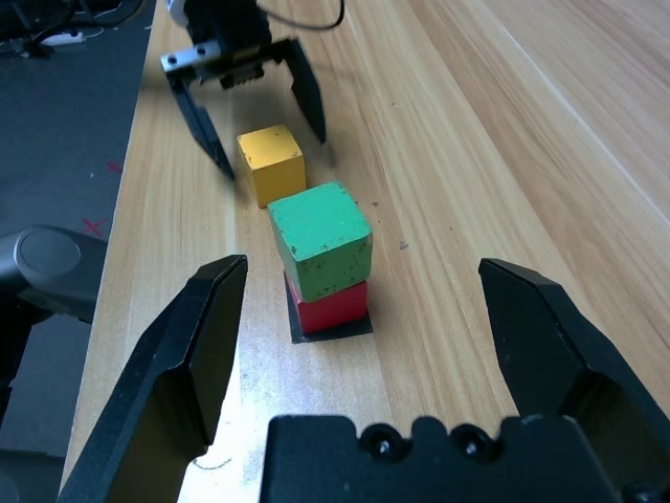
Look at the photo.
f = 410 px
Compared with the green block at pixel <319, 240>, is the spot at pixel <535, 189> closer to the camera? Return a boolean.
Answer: false
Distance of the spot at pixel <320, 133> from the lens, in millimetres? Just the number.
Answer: 320
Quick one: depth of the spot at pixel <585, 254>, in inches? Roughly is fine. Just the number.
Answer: 11
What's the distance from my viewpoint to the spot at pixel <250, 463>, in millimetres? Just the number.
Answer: 204
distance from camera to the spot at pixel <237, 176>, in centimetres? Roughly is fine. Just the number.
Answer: 34
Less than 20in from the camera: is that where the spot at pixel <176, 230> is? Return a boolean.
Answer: true
